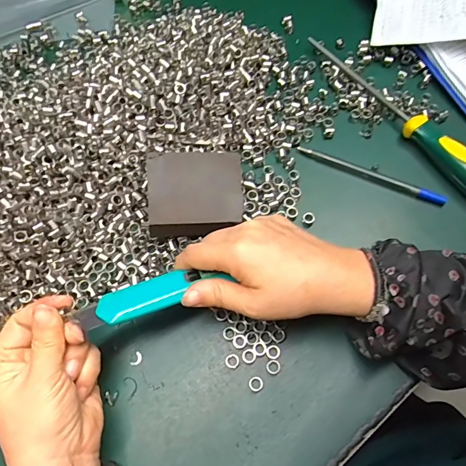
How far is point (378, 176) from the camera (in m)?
0.369
